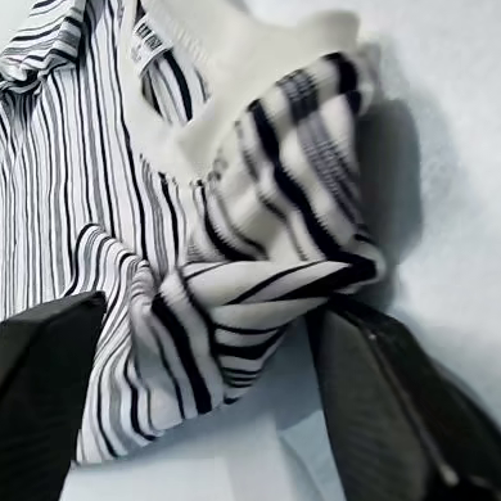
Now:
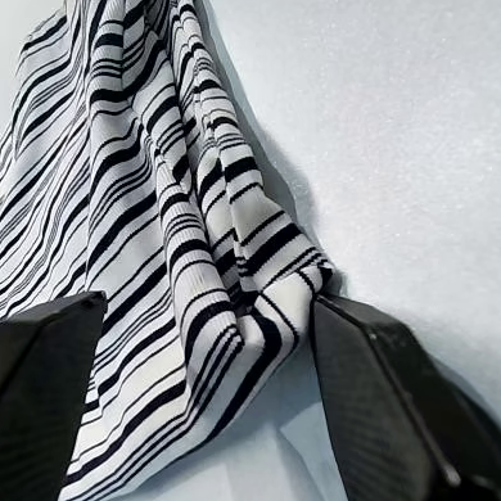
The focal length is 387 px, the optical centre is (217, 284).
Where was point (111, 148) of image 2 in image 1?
moved
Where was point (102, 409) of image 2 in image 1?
hidden
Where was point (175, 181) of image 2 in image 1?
moved
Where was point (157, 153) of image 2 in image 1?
moved
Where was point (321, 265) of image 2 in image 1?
moved
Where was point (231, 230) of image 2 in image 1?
moved
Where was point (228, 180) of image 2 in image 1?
moved
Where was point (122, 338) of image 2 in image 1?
hidden
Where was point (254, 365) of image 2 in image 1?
moved
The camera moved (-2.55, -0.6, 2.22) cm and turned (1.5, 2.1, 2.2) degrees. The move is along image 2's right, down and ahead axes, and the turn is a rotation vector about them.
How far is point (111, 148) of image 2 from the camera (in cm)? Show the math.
Same point in image 1: it moved, so can't triangulate
Depth by eye ≈ 15.6 cm
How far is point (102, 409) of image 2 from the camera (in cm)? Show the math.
Same point in image 1: hidden, so can't triangulate
Depth by eye ≈ 14.6 cm
